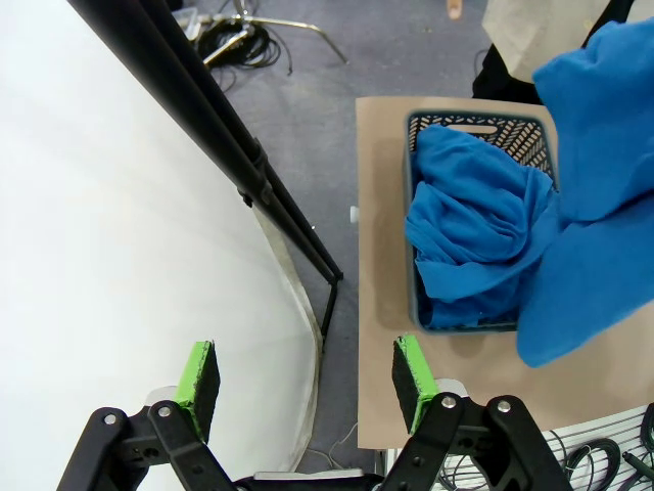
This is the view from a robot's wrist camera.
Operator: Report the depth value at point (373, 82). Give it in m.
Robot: Depth: 1.588m.
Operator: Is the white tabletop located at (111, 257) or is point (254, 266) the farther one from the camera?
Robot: I think point (254, 266).
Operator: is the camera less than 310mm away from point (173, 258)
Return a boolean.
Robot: false
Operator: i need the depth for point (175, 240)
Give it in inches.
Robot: About 25.7in.
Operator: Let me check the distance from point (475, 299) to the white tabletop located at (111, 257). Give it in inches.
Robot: Looks like 18.9in.
